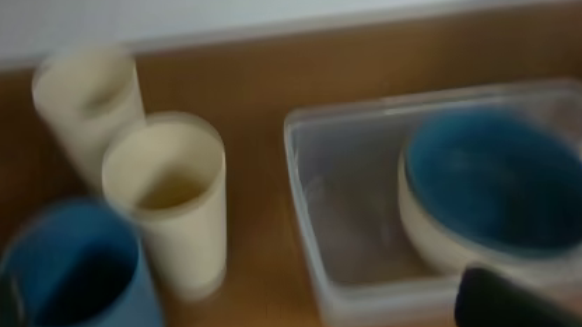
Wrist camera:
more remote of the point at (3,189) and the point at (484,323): the point at (3,189)
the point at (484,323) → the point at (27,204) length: 51.4 cm
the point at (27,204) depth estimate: 48.4 cm
